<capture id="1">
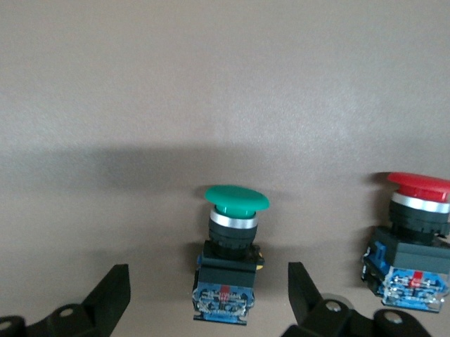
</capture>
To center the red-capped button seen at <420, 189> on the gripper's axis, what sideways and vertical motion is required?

11.9 cm to the right, 5.0 cm up

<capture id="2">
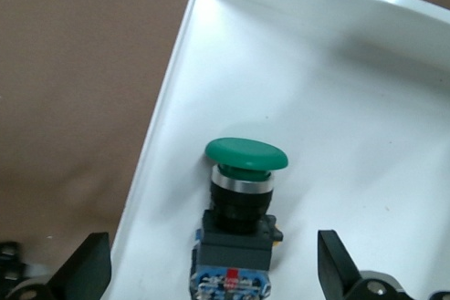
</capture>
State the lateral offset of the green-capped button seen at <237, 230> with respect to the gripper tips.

1.1 cm to the right

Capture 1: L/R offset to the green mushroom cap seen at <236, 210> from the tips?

1.6 cm to the right

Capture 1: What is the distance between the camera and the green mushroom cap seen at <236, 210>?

15.4 cm

